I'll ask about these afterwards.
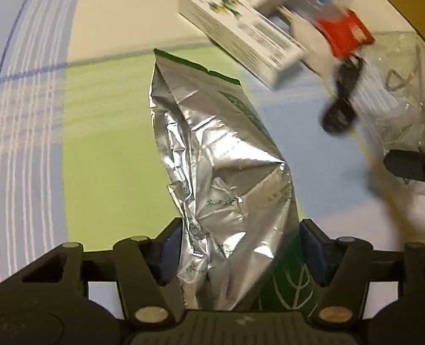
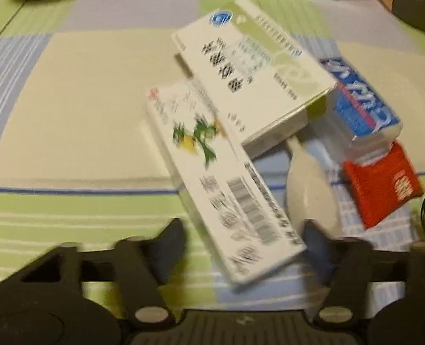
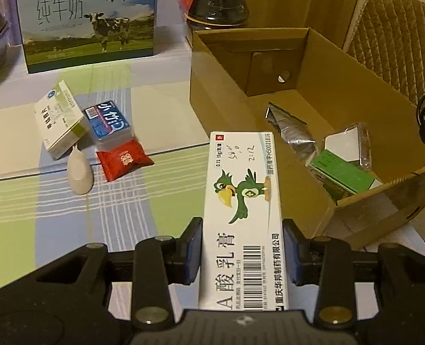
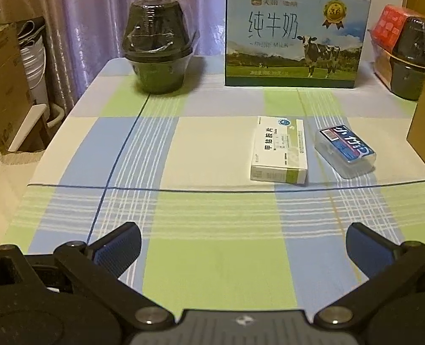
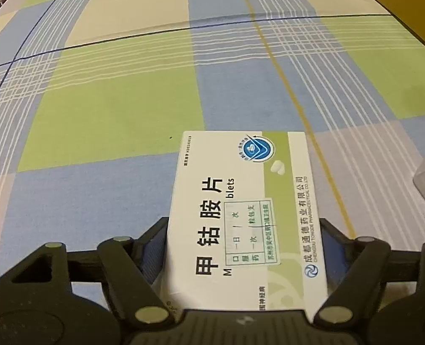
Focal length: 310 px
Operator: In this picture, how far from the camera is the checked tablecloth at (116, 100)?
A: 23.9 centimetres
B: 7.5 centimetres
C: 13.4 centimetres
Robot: A
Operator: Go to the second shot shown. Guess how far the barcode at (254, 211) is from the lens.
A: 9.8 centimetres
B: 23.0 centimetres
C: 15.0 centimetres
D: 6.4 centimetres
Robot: C
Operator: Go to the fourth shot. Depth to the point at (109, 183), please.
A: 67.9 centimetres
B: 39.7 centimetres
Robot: B
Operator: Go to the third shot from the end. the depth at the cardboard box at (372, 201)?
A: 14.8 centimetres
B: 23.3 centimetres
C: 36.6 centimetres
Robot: B
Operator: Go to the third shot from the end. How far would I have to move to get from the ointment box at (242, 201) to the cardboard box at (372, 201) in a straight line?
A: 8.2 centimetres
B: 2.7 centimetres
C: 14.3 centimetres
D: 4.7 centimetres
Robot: C
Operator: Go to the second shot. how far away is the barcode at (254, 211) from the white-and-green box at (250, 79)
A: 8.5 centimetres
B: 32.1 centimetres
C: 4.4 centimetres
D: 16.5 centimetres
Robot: A
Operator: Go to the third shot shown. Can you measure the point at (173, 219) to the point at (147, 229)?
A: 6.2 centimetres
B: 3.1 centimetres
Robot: B
